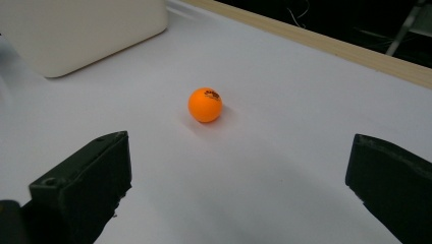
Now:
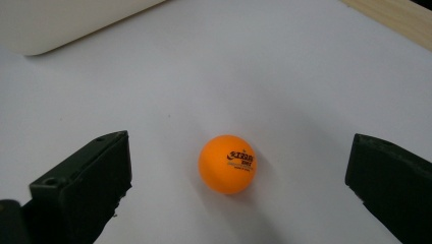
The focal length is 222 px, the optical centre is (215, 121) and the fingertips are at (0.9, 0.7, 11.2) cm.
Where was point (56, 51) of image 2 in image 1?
[73, 74]
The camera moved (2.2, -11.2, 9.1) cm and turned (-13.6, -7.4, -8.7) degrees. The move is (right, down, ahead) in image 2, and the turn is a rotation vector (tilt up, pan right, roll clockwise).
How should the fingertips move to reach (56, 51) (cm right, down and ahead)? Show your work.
Match in image 1: (73, 74)
Lens distortion: small
Corrected for the turn = (73, 74) rotated by (13.6, 7.4, 8.7) degrees = (112, 1)
Parallax in x = 112 − 56 = 56 px
Pixels from centre = 112 − 215 = -103 px
Depth = (focal length × move right − pixels from centre × move ahead) / parallax = (222 × 2.2 − (-103) × 9.1) / 56 = (488.4 − (-937.3)) / 56 = 1425.7 / 56 = 25.5 cm
Right of the camera ≈ -18.5 cm
Down from the camera ≈ -8.2 cm
Offset = (right, down, depth) − fingertips = (-18.5, -8.2, 25.5) − (0.9, 0.7, 11.2) = (-19.4, -8.9, 14.3) cm
Would the fingertips close on that exact spot? no
